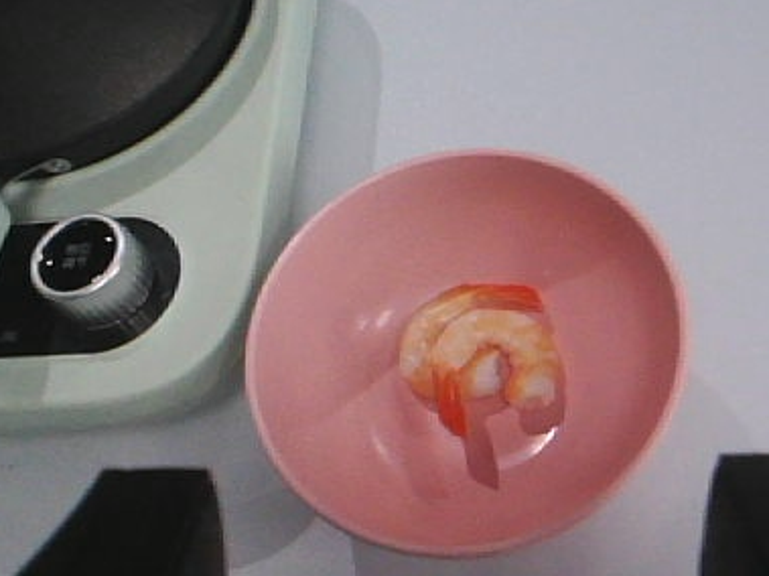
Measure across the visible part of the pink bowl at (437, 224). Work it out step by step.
Physical size ≈ 13.1 cm
Edge pixels: (312, 504), (619, 197)
Size in pixels = √((619 - 312)² + (504 - 197)²) = 434 px
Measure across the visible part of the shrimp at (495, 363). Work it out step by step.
Physical size ≈ 4.2 cm
Edge pixels: (434, 384), (553, 344)
Size in pixels = √((553 - 434)² + (384 - 344)²) = 126 px
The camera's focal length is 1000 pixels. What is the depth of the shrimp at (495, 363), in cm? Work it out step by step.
Distance = focal length · physical size / size in pixels = 1000 · 4.2 / 126 = 33.3 cm
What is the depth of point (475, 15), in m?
0.442
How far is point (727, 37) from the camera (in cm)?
41.1
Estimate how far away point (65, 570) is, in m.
0.092
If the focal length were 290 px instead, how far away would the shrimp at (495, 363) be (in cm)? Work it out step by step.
Distance = focal length · physical size / size in pixels = 290 · 4.2 / 126 = 9.7 cm
